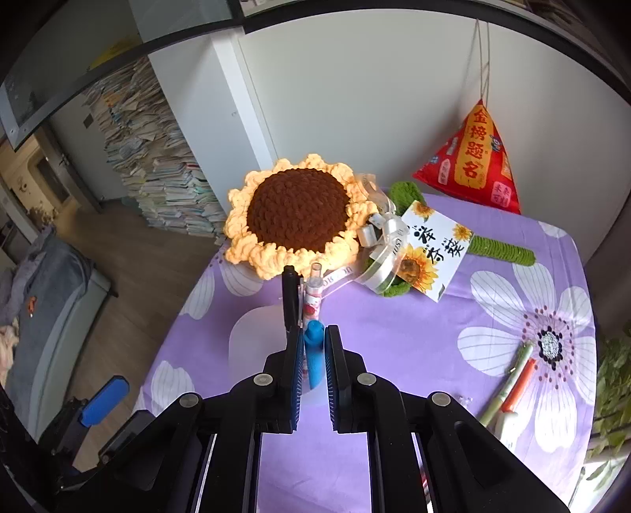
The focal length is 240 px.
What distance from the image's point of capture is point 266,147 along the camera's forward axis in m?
0.600

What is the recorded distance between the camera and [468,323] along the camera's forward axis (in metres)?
0.221

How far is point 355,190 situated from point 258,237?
0.447 ft

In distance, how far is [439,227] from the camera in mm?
263

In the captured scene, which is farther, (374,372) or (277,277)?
(277,277)

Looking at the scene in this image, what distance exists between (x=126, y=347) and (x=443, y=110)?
1498 millimetres

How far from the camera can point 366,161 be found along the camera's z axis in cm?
54.9

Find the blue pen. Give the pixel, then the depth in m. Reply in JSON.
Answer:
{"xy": [314, 355], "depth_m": 0.116}

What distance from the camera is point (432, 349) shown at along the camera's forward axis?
217 mm

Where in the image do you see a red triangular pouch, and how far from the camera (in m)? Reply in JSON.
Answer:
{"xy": [469, 161], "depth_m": 0.323}

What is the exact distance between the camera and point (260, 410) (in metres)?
0.070

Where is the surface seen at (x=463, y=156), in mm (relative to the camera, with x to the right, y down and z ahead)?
(262, -197, 330)

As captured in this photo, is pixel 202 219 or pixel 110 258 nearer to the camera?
pixel 202 219

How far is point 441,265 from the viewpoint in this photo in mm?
241

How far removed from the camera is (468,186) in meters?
0.342

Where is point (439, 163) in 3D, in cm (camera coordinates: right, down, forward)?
(23.1, -19.4, 37.2)

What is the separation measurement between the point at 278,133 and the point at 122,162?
3.353ft

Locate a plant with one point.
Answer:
(612,394)

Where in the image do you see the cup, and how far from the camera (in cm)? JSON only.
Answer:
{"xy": [256, 338], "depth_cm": 16.4}

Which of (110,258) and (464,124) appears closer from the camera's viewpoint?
(464,124)

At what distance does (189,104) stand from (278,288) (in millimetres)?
562
